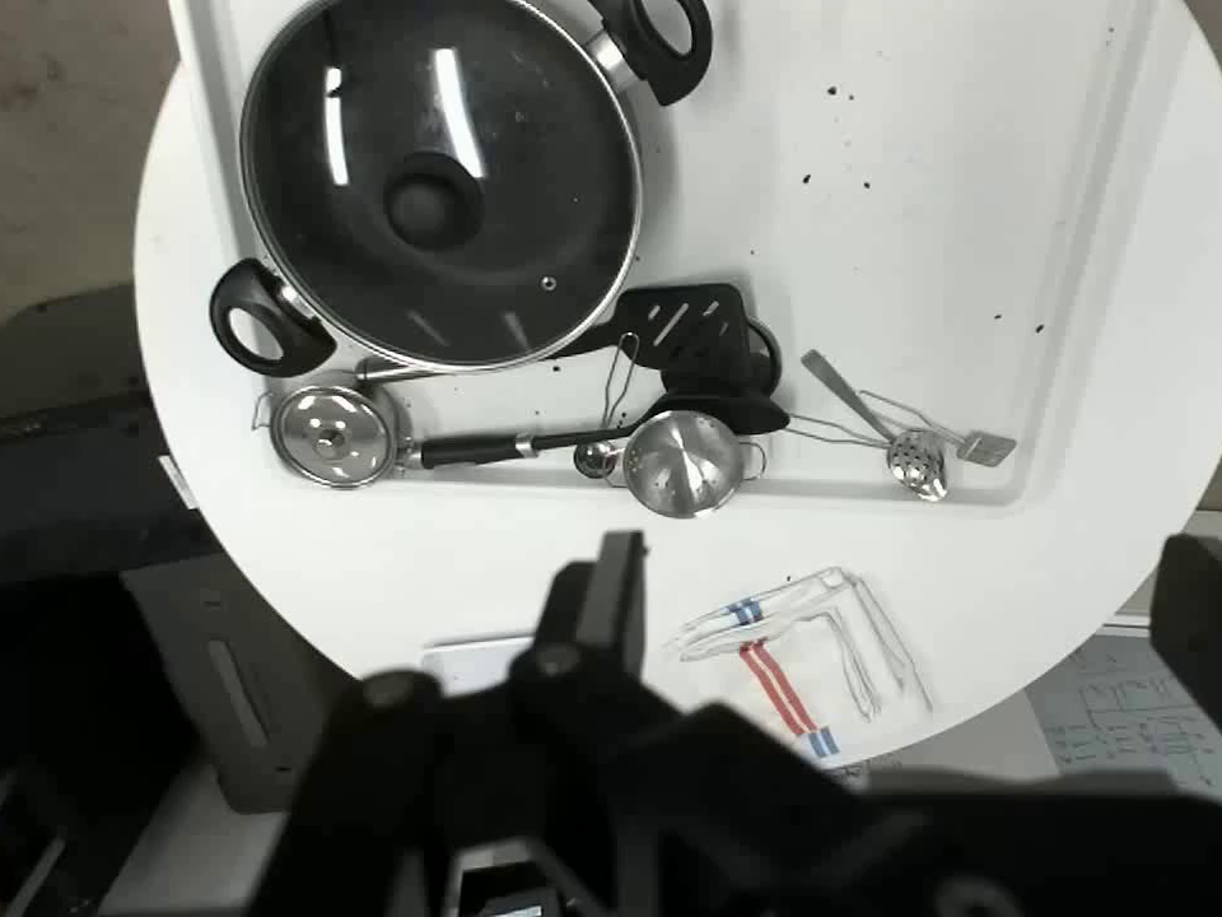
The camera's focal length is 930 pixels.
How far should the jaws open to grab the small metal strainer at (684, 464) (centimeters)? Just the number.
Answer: 9.7
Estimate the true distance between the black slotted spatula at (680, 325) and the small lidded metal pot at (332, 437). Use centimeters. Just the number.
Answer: 29.6
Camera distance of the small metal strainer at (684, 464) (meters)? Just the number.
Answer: 0.730
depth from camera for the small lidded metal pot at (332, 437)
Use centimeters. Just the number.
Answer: 74.8
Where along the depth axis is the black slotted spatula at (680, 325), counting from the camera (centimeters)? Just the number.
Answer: 69.9
